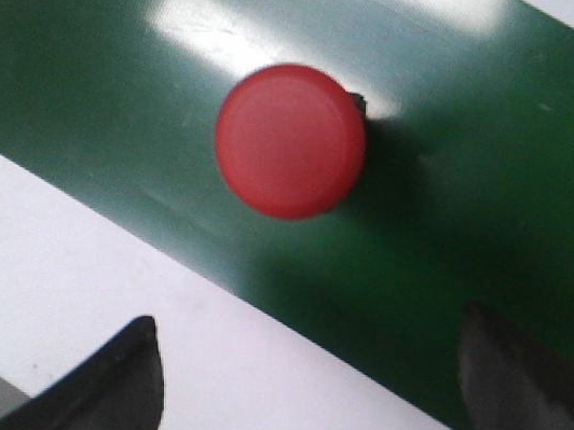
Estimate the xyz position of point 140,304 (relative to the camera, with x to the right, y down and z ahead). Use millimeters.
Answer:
(-82, 50, 302)

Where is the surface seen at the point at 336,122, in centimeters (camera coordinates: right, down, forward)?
(1.0, -1.9, 10.7)

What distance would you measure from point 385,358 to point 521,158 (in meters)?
0.09

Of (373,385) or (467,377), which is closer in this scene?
(467,377)

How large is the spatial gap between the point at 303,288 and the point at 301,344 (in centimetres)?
8.9

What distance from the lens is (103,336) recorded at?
30.8 centimetres

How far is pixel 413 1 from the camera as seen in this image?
0.19 metres

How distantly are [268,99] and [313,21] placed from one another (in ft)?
0.33

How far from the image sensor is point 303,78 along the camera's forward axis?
4.21 inches

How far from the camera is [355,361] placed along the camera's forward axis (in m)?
0.21

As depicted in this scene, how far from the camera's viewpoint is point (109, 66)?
21.3 cm

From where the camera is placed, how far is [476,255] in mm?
198

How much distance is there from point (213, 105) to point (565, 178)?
0.438 feet

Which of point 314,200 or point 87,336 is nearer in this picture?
point 314,200

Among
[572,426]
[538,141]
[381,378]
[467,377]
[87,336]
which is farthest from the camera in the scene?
[87,336]

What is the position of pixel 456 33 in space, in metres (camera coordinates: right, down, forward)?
(0.061, -0.065, 0.188)

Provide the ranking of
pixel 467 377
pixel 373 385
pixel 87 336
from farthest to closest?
1. pixel 87 336
2. pixel 373 385
3. pixel 467 377

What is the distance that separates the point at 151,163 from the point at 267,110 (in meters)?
0.12

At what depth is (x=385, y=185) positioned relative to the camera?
0.20 metres

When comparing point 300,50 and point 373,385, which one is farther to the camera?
point 373,385

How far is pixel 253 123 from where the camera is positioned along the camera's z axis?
109 mm

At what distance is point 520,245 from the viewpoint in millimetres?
194

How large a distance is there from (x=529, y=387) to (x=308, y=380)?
220mm
